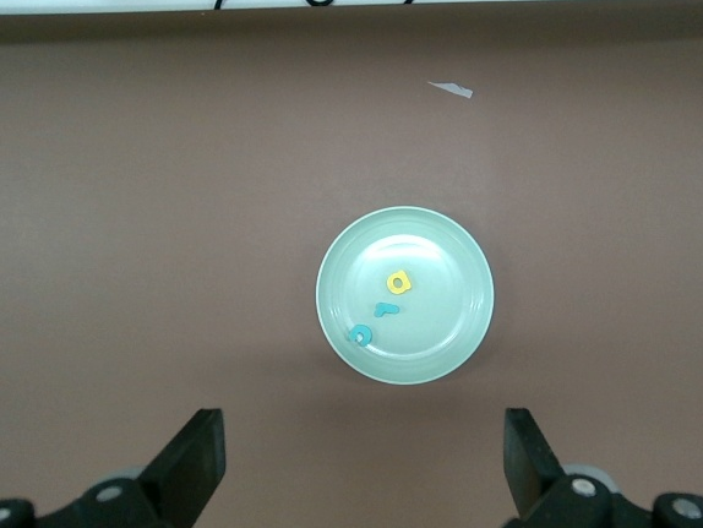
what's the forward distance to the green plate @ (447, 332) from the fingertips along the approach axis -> Around 37.2 cm to go.
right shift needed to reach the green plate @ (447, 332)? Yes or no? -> Yes
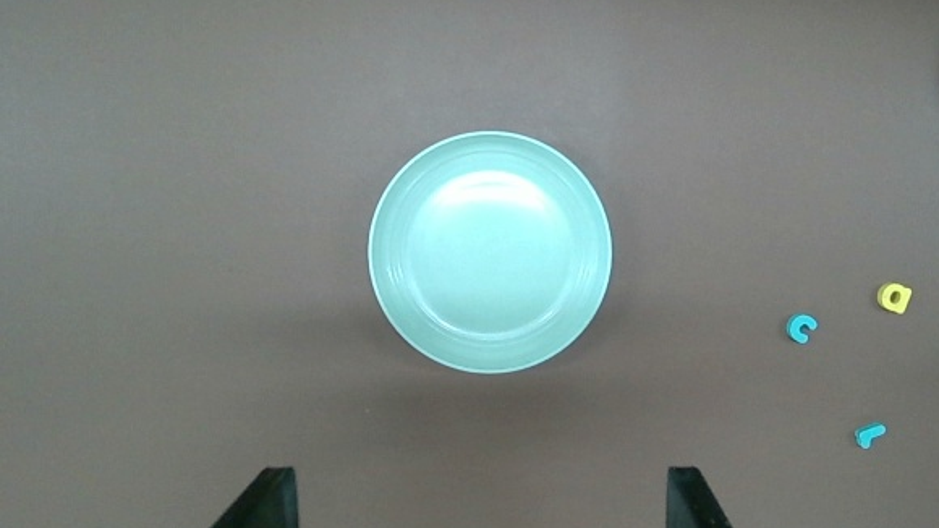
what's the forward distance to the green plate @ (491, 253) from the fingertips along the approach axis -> Around 36.7 cm to go.
